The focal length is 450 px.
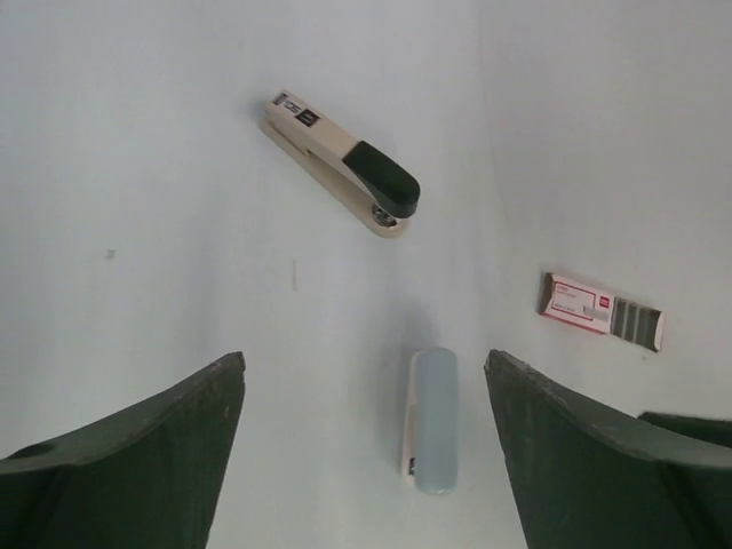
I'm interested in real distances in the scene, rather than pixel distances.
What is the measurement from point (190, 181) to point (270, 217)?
6.8 cm

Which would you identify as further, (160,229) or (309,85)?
(309,85)

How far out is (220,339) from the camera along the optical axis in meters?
0.339

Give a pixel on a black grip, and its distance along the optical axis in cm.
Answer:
(383, 178), 33.8 cm

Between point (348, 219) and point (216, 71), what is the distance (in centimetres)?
16.3

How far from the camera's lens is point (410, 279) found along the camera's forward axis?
1.250 ft

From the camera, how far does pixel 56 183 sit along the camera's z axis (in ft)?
1.072

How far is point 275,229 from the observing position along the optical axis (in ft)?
1.182

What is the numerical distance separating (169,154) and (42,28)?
13.3 centimetres

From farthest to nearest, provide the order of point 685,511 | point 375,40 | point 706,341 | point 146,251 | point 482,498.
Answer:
point 706,341, point 375,40, point 482,498, point 146,251, point 685,511

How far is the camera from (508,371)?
5.10 inches

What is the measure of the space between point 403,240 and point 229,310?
0.154 m

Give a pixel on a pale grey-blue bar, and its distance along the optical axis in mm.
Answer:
[435, 418], 359 mm

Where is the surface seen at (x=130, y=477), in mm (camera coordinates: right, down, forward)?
(-43, 36, 79)

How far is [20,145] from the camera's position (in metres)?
0.324

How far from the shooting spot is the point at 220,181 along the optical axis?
1.166ft

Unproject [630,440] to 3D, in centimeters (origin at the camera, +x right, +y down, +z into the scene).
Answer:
(4.6, 2.9, 7.9)

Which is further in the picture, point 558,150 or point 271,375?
point 558,150

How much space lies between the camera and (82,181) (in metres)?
0.331
